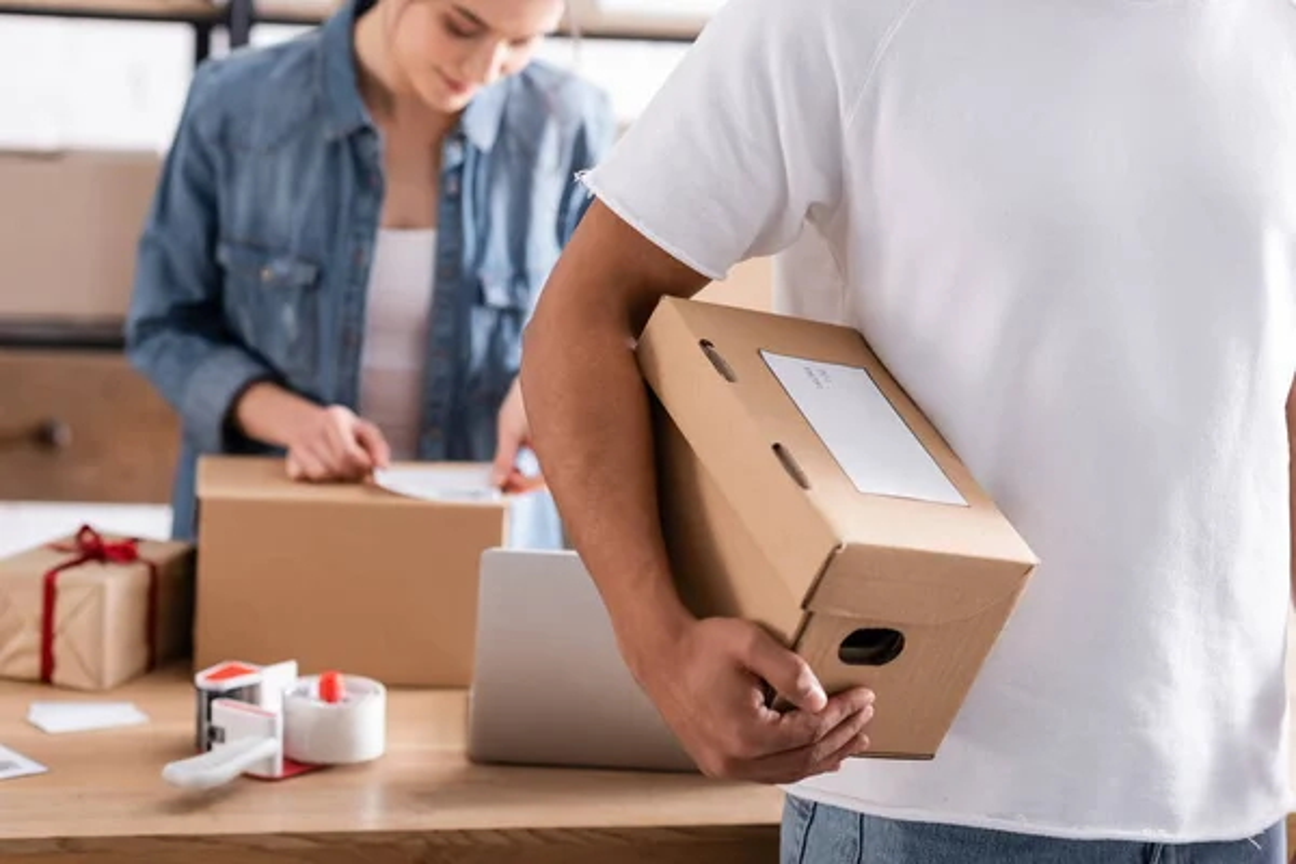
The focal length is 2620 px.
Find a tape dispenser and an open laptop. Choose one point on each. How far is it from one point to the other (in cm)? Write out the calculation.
Tape dispenser: pixel (279, 724), depth ≈ 237.4 cm
Open laptop: pixel (556, 675), depth ≈ 239.7 cm
Difference across the image ≈ 25.4 cm
Depth difference = 239.7 - 237.4 = 2.3 cm
Straight-line distance = √(difference across the image² + depth difference²) = √(25.4² + 2.3²) = 25.5 cm
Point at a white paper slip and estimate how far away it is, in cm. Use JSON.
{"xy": [862, 430], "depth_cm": 177.9}
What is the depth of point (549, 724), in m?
2.414
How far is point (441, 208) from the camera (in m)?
3.134
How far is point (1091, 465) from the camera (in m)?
1.799
